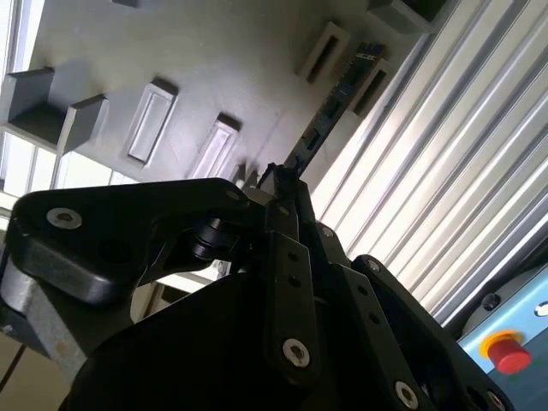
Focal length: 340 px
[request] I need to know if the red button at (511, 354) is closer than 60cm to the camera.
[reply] Yes.
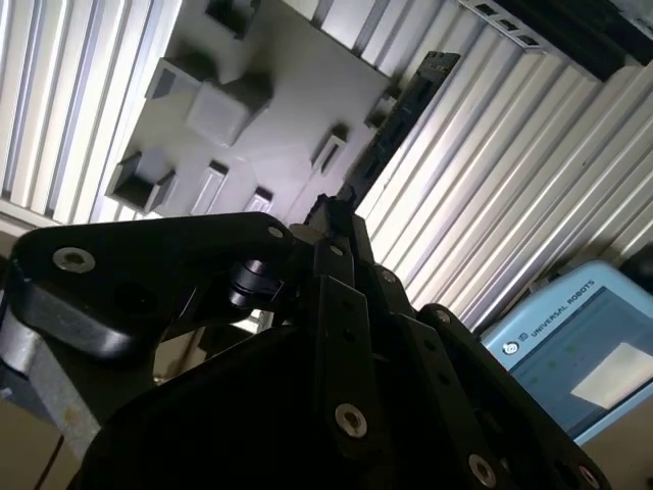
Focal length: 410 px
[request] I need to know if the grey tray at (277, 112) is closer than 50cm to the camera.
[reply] Yes.
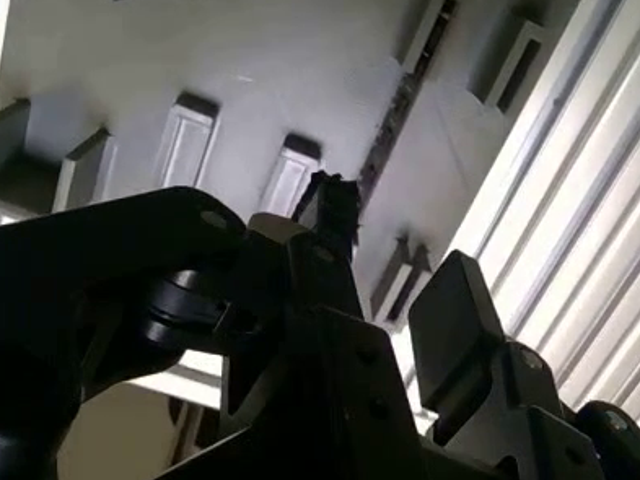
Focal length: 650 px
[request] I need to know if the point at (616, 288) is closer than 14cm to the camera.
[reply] No.
